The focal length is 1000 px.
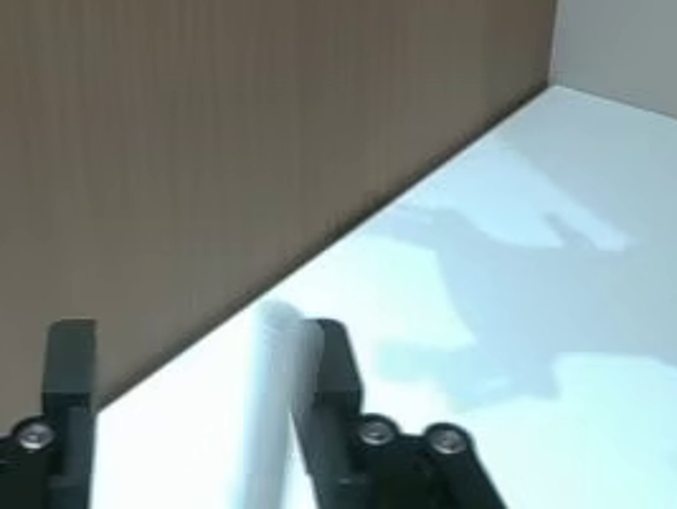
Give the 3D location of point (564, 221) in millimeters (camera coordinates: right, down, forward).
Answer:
(133, -21, 635)

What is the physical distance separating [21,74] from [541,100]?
47.6 cm

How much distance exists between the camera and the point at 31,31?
0.36m

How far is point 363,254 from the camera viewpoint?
592 mm

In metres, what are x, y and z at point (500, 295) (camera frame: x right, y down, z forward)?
(0.085, 0.021, 0.569)

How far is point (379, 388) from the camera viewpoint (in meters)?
0.50

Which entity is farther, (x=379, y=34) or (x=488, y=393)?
(x=379, y=34)

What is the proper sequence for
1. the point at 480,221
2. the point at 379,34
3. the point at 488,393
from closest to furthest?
the point at 488,393, the point at 379,34, the point at 480,221

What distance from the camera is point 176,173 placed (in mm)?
468

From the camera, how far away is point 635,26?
2.317 ft

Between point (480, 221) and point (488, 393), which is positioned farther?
point (480, 221)

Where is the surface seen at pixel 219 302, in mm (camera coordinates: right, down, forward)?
(-65, 26, 541)

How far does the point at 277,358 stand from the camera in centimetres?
51.1

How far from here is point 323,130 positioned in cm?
55.6

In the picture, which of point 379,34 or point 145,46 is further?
point 379,34

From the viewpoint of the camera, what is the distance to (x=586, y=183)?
671 mm

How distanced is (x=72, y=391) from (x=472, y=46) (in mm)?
542

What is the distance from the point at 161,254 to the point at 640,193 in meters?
0.33

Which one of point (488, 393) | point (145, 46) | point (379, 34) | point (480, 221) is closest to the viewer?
point (145, 46)

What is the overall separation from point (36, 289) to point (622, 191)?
393 mm

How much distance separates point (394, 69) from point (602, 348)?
190 millimetres

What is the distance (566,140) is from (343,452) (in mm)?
590

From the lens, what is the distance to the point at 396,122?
0.62 metres
